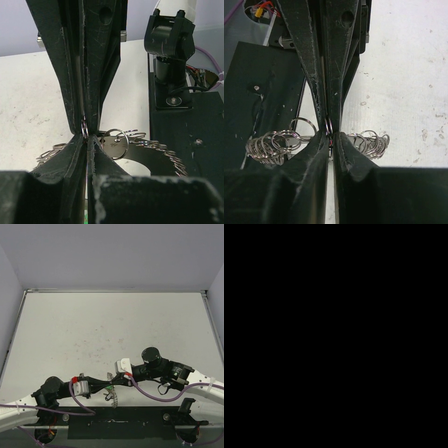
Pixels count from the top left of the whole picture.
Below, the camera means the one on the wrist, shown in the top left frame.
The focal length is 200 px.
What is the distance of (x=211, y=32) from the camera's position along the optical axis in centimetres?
63.8

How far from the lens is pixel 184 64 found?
438 mm

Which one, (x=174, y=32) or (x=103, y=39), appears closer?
(x=103, y=39)

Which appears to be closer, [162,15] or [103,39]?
[103,39]

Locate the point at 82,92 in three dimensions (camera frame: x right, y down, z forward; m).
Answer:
(-0.020, -0.013, 0.136)

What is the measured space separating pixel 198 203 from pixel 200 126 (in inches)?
14.78

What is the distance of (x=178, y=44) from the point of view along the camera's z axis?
379 millimetres

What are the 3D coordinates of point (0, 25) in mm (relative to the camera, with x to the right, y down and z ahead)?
(-432, -333, 742)

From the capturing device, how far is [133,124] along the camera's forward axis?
0.41m

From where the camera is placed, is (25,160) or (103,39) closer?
(103,39)

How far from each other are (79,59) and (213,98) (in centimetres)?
37.2

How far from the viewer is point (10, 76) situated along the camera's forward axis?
2.076 ft

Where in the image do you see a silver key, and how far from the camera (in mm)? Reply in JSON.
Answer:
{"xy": [112, 144], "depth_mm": 156}

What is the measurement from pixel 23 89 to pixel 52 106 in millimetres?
149

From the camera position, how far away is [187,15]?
14.46 inches

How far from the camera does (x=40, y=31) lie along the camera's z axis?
0.12m

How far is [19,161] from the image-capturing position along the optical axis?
37.5 cm

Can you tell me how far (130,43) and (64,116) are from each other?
1.189 ft
